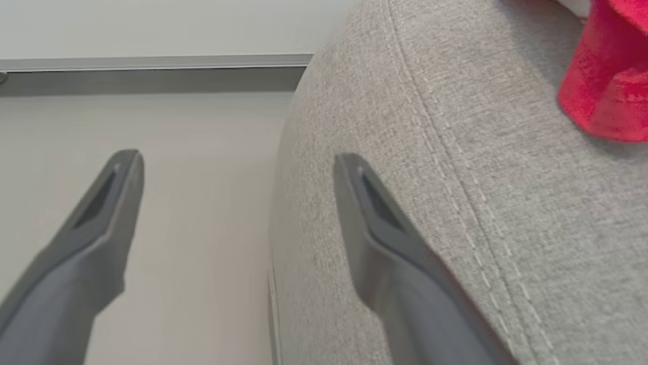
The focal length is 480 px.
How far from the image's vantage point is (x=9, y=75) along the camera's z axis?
1.988 ft

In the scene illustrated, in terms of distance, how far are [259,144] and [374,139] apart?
1.325ft

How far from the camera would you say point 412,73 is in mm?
209

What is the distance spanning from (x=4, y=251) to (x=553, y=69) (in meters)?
0.505

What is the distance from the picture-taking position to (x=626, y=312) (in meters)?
0.139

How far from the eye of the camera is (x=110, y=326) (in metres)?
0.435

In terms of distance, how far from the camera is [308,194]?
242mm

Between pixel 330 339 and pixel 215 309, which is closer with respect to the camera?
pixel 330 339

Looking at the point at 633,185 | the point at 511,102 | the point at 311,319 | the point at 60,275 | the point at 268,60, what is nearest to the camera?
the point at 60,275

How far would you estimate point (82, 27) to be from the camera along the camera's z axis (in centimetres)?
50.4

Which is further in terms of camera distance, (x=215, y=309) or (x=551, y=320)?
(x=215, y=309)

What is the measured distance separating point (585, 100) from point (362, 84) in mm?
87

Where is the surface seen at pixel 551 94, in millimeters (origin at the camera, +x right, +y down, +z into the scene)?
(77, -31, 181)

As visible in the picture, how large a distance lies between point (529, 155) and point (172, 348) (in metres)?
0.370

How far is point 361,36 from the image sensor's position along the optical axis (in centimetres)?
24.6

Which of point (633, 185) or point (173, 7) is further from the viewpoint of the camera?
point (173, 7)

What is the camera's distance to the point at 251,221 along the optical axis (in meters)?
0.529

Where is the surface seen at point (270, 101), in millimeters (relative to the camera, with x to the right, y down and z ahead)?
(-71, -109, 645)

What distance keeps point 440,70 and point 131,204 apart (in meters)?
0.148

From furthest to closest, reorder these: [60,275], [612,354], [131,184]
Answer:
[612,354] → [131,184] → [60,275]

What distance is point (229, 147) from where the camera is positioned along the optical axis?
1.925ft

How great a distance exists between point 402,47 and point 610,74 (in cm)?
8.1

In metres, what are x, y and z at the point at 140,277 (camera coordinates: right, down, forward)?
(-0.183, 0.097, 0.467)
